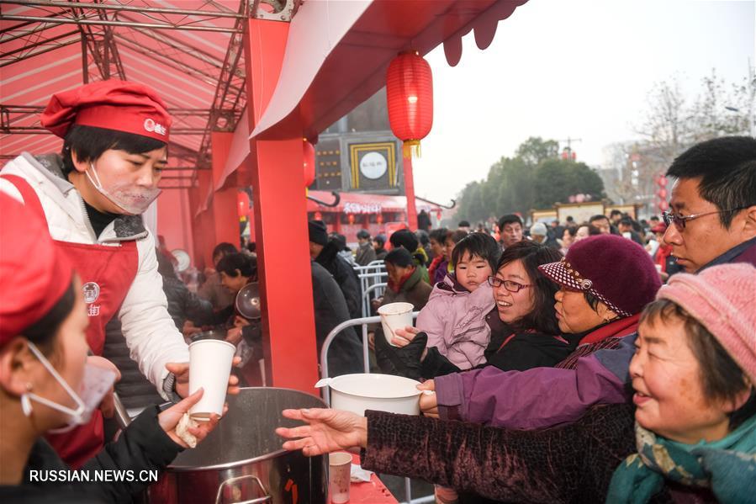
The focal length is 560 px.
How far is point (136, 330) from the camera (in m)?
1.284
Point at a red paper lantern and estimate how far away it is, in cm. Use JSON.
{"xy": [409, 99], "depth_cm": 211.1}
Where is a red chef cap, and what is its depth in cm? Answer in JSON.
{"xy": [109, 110], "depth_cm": 114.9}
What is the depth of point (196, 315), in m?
2.682
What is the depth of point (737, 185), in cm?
117.5
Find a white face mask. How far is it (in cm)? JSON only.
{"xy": [81, 399], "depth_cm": 68.5}
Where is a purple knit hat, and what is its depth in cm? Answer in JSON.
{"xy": [608, 273], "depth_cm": 118.0}
